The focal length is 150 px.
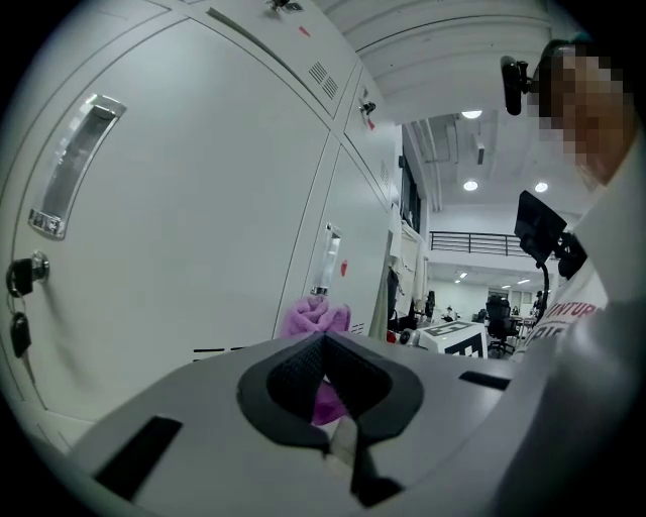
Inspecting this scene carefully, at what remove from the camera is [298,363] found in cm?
7.6

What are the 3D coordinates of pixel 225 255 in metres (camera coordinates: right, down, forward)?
(-0.086, -0.002, 0.121)

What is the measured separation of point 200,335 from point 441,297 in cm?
787.5

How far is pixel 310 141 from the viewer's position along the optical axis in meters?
0.18

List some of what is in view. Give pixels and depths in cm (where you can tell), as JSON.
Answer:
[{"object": "cloth", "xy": [318, 316], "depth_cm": 13.8}, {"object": "handle", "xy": [74, 167]}, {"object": "hanging key", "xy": [25, 276]}]

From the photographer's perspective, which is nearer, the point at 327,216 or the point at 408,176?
the point at 327,216

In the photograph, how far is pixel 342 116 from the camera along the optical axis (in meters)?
0.23

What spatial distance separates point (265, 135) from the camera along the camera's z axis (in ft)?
0.43

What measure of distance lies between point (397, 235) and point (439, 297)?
267.76 inches

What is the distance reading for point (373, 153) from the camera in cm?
33.9

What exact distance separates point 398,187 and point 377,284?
2115 mm

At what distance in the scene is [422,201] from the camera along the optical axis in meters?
4.83

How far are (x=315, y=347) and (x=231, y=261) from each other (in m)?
0.10

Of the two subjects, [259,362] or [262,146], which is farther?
[262,146]

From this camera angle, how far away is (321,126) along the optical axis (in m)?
0.19

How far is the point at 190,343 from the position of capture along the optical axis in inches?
3.80

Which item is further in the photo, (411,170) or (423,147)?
(411,170)

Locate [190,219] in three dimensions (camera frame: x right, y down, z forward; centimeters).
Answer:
(-10.4, -3.0, 9.5)
